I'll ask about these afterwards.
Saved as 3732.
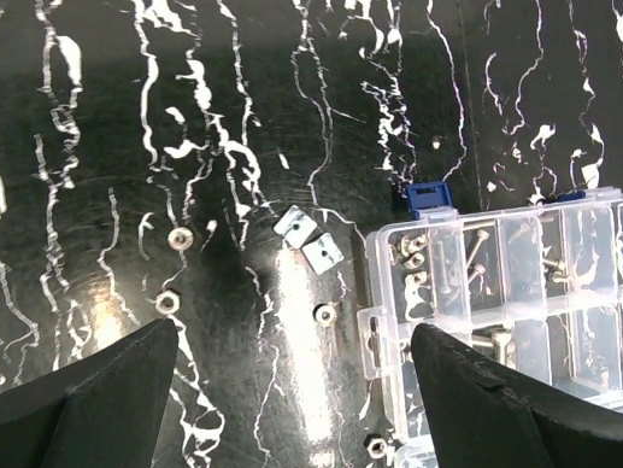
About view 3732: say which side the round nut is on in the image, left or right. left
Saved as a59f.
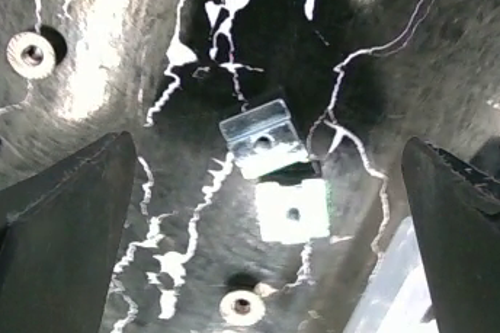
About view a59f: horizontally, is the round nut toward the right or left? left
